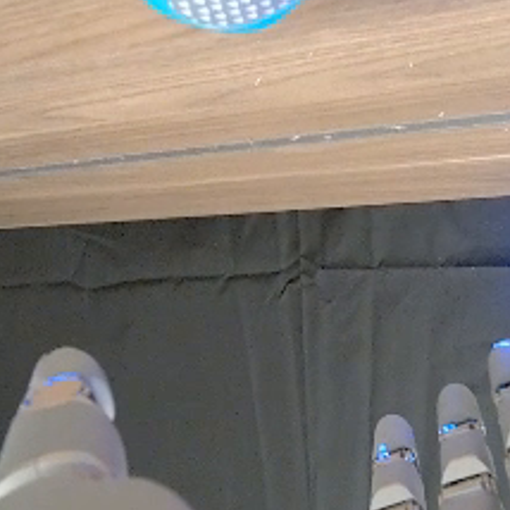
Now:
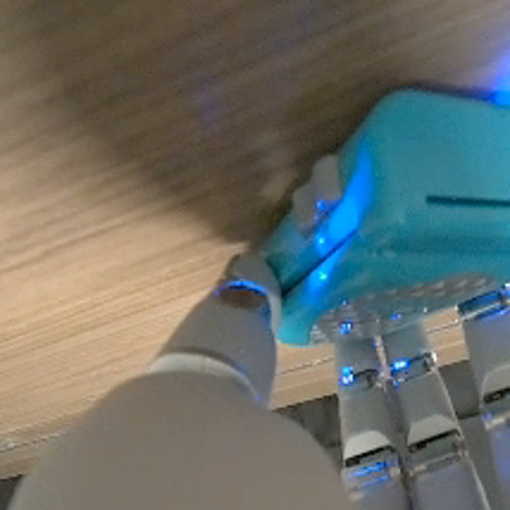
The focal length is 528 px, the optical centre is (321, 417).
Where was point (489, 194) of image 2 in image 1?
out of view
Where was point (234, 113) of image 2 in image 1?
out of view
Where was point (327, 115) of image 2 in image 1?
out of view
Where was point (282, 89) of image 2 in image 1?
out of view
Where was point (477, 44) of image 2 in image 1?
out of view
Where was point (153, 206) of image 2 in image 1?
out of view
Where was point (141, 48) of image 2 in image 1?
out of view
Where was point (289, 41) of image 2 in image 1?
out of view
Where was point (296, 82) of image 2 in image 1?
out of view
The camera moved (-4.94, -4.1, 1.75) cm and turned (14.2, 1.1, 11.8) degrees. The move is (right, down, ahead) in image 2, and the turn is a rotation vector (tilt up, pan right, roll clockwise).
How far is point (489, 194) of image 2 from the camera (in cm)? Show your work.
Same point in image 1: out of view, so can't triangulate
Estimated depth: about 9.8 cm
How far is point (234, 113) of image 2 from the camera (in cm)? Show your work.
Same point in image 1: out of view, so can't triangulate
Estimated depth: about 9.8 cm
